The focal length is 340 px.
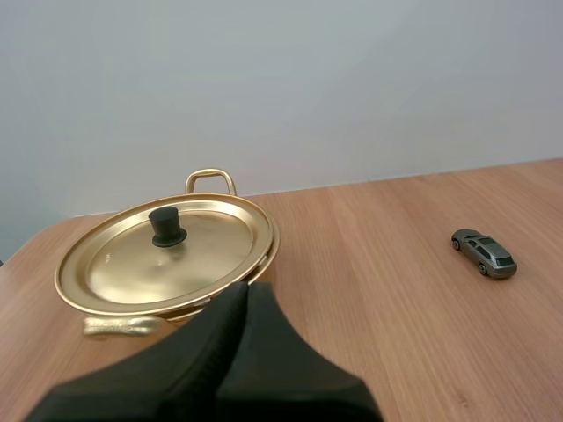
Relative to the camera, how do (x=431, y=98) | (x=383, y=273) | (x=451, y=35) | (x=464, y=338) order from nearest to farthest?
(x=464, y=338)
(x=383, y=273)
(x=451, y=35)
(x=431, y=98)

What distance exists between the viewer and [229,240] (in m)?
0.278

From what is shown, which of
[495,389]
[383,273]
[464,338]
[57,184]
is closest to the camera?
[495,389]

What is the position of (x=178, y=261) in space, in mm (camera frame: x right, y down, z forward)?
(-81, 38, 253)

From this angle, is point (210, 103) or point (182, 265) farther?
point (210, 103)

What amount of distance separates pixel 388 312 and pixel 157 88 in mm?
367

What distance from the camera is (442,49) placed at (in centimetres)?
41.5

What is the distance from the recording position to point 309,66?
0.418m

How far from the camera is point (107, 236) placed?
0.960 feet

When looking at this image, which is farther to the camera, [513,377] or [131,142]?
[131,142]

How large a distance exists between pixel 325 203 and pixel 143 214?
233 millimetres

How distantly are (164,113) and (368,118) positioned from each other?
0.871ft

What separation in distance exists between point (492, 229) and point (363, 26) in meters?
0.272

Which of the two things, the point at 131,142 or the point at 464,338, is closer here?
the point at 464,338

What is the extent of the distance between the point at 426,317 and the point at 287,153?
0.926ft

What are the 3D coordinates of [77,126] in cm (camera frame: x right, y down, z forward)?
(-27.3, -11.0, 44.1)

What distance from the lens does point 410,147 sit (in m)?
0.479

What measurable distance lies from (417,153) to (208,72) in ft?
0.992

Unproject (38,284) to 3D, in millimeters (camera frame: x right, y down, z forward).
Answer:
(-278, 83, 377)

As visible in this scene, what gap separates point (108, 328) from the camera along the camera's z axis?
207mm

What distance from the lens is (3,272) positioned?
0.404 m

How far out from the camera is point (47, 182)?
1.575 feet

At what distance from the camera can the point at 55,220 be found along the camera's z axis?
512mm
